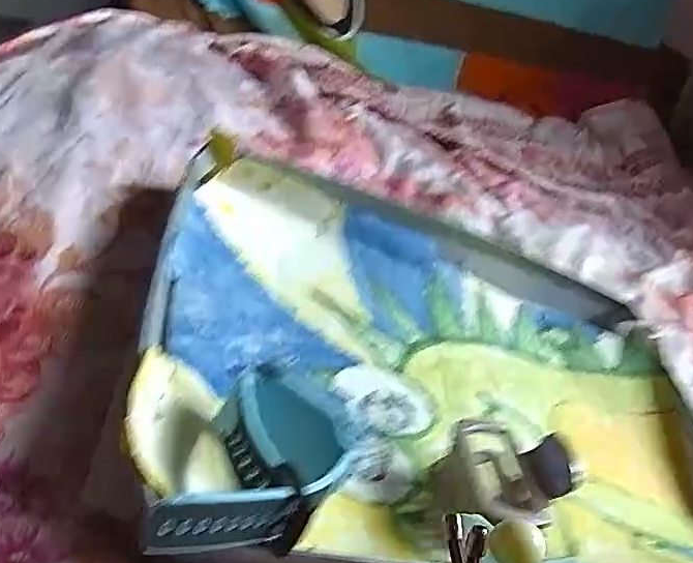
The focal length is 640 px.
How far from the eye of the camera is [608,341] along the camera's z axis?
448 millimetres

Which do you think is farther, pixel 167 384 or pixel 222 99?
pixel 222 99

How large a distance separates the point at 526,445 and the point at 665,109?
1.827m

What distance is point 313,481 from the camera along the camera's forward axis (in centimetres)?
21.0

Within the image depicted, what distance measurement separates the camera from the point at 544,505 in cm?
25.3

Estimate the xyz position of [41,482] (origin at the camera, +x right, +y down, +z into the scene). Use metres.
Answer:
(-0.121, 0.068, 0.218)

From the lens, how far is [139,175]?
37.7cm

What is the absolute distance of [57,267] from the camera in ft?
0.977

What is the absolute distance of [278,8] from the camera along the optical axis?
4.338 ft

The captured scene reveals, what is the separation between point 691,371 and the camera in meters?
0.593

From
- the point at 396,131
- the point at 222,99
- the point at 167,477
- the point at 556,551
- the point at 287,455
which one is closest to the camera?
the point at 167,477

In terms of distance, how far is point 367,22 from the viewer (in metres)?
1.493

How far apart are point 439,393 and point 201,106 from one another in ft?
1.004

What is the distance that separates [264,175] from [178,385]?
174 millimetres

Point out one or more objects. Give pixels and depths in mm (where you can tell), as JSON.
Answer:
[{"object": "teal watch", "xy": [275, 454]}, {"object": "pale green bauble", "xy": [518, 556], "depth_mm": 117}]

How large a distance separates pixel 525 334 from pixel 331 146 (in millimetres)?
217

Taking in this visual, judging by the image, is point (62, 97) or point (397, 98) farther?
point (397, 98)

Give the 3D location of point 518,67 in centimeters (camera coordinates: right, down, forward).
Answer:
(42.1, -58.6, 159.3)
